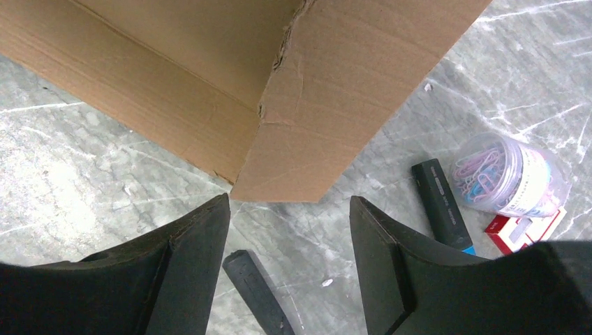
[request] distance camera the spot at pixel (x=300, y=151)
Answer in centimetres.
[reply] 14.8 cm.
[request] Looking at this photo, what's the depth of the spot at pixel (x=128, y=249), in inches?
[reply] 3.2 in.
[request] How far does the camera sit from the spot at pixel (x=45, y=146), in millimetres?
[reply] 194 mm.
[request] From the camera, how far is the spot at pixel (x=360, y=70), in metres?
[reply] 0.114 m.
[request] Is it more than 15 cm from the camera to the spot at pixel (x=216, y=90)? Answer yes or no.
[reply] Yes.
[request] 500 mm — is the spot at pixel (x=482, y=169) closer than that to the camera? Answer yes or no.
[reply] Yes.
